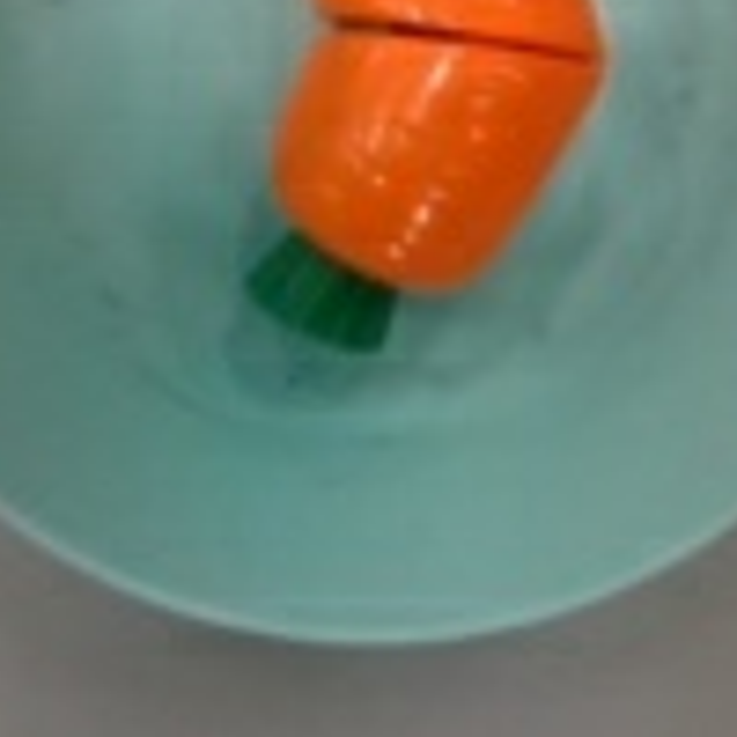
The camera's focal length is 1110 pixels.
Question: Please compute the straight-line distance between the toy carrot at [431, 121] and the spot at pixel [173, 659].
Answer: About 10.1cm, straight-line.

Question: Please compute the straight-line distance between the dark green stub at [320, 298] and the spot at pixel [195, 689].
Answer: About 7.9cm, straight-line.

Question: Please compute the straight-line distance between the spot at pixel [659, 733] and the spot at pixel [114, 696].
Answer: About 9.3cm, straight-line.

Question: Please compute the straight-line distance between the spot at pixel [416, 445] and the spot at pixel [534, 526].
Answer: About 2.5cm, straight-line.

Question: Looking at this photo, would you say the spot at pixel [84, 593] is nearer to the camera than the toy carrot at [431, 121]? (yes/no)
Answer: no

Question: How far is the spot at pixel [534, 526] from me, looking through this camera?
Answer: Close to 14.5cm.

